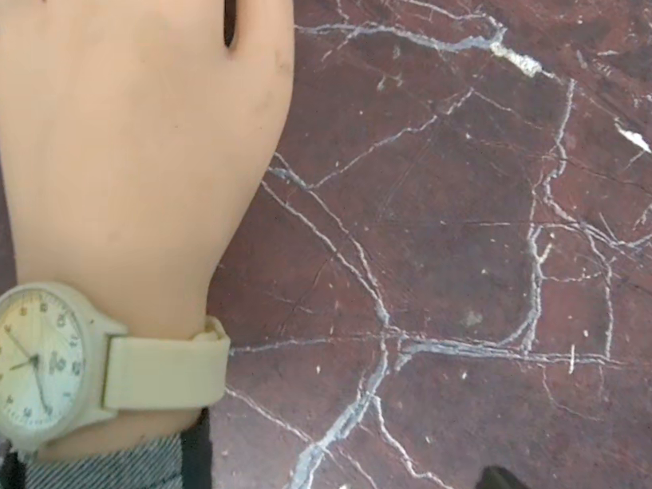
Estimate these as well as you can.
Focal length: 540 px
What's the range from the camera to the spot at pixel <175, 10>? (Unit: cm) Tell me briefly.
The camera is 12.4 cm from the spot at pixel <175, 10>.
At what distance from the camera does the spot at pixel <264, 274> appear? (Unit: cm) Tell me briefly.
Close to 17.5 cm.
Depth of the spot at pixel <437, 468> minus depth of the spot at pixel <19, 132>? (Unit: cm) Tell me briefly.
Approximately 7.9 cm.
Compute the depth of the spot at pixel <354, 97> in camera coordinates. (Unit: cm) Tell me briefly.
I'd estimate 18.5 cm.
